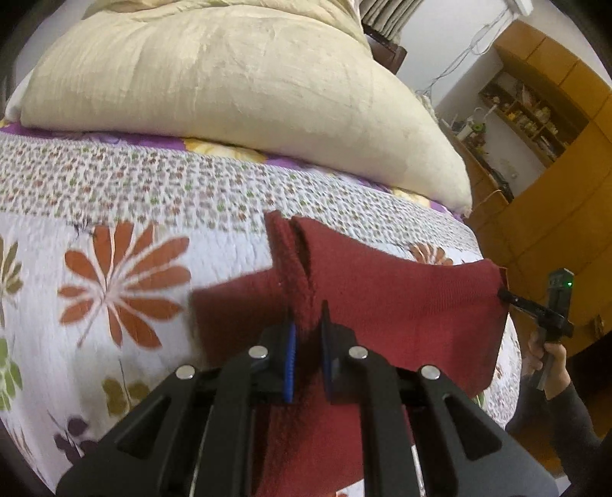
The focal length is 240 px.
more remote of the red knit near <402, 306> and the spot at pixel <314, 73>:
the spot at pixel <314, 73>
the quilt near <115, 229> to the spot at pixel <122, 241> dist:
21 mm
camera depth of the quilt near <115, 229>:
218 mm
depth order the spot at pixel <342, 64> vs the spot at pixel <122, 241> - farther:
the spot at pixel <342, 64>
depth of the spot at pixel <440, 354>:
224 mm
